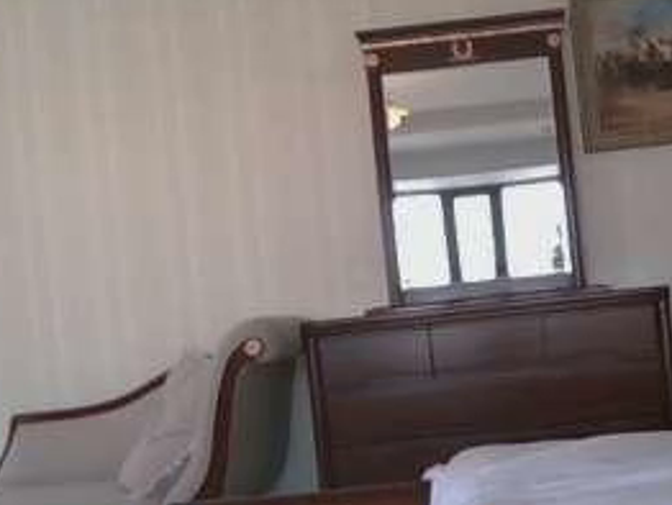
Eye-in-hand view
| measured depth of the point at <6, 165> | 3.99 meters. |
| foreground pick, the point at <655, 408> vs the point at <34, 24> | The point at <655, 408>. |
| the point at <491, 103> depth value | 3.62 meters. |
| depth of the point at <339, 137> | 3.76 meters. |
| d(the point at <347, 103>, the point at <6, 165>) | 1.29 meters. |
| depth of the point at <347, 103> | 3.76 meters. |
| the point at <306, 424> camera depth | 3.63 meters. |
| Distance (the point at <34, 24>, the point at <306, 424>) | 1.79 meters. |
